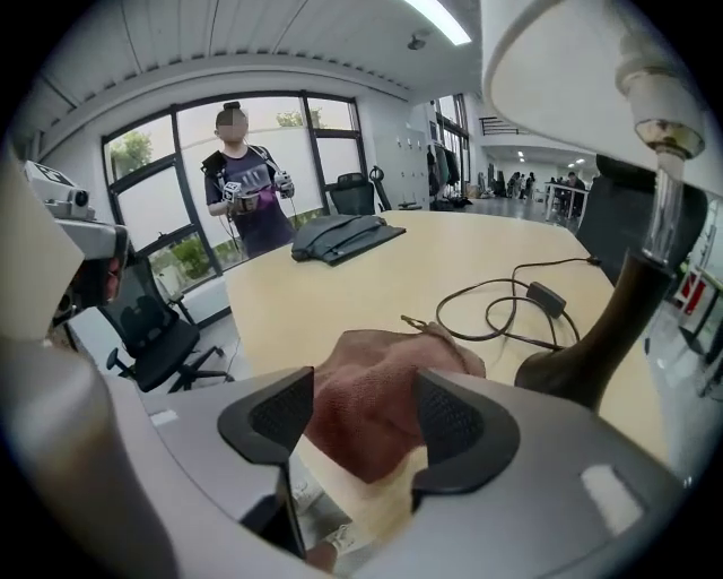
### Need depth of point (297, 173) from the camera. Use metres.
Approximately 2.092 m

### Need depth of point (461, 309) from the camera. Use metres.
Approximately 0.218 m

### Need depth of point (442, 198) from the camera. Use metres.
Approximately 3.568 m

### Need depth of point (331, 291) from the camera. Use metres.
Approximately 0.312 m

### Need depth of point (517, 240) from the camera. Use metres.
Approximately 0.398 m

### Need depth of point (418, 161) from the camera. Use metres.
Approximately 2.442 m

